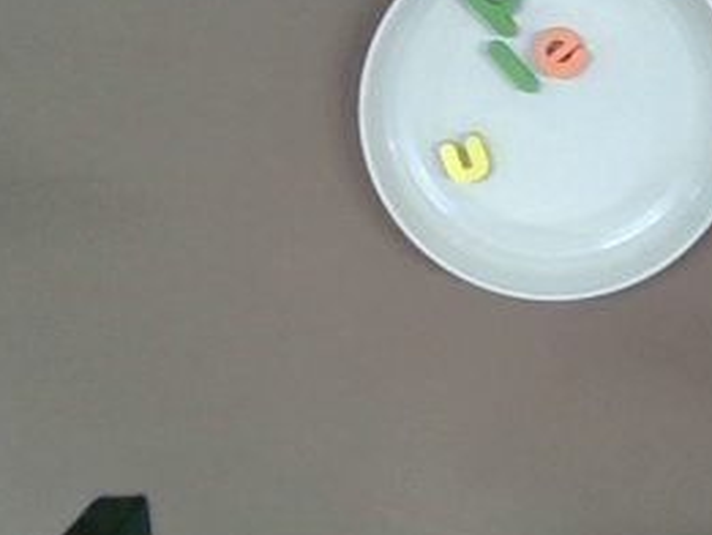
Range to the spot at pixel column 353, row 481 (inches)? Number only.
25.5
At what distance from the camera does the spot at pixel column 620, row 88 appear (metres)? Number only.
0.531
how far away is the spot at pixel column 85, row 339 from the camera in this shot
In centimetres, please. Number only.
64.2
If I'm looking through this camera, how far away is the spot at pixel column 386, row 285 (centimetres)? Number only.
59.8
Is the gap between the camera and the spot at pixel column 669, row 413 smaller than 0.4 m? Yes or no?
No
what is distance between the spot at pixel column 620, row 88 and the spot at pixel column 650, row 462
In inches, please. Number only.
8.8
